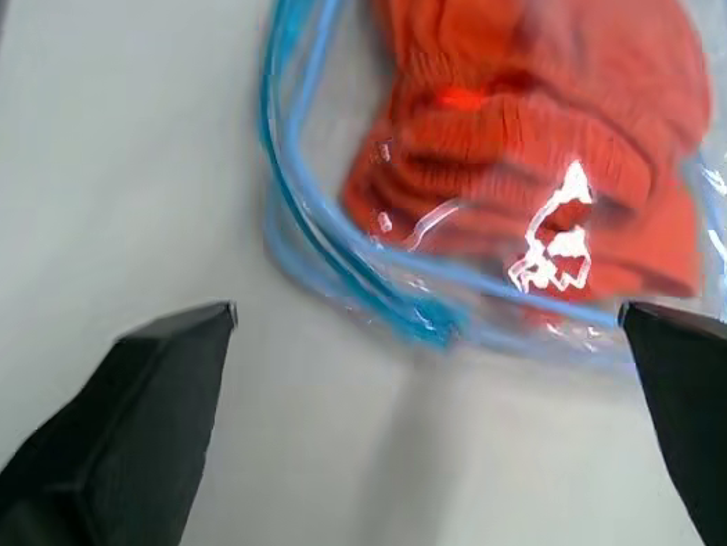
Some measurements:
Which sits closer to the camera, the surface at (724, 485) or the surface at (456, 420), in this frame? The surface at (724, 485).
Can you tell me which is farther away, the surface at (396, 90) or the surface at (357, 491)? The surface at (396, 90).
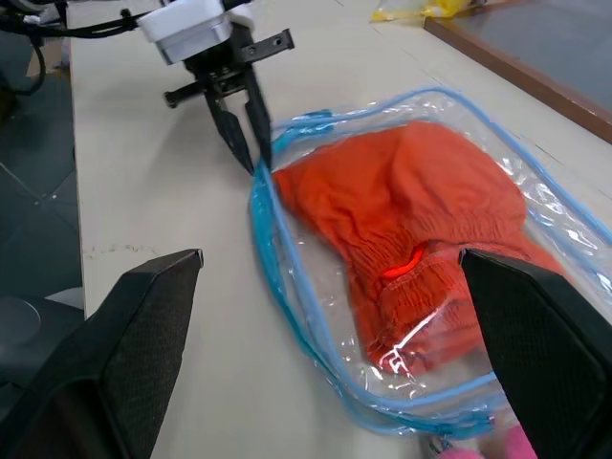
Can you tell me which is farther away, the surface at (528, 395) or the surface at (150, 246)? The surface at (150, 246).
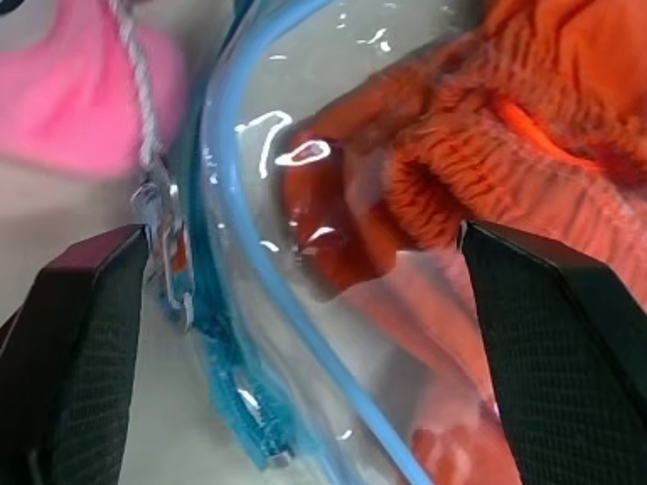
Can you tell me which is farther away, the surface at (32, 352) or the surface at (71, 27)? The surface at (71, 27).
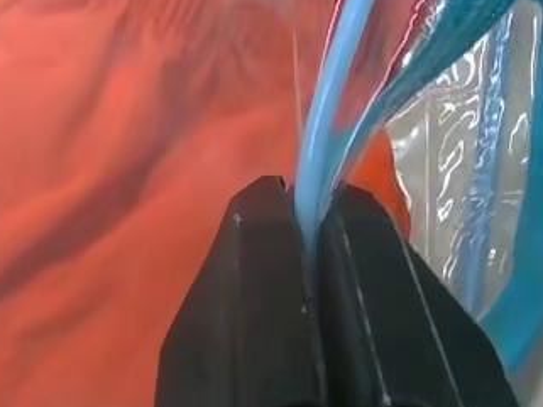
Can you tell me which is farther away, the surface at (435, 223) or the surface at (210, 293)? The surface at (435, 223).
